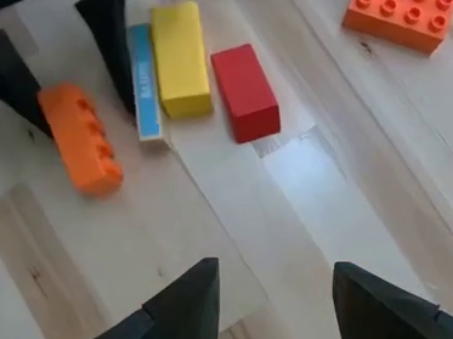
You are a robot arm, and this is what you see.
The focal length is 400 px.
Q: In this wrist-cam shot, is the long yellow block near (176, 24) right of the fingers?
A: No.
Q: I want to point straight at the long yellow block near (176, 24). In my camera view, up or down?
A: Up.
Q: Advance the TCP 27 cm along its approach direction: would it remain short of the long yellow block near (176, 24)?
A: No.
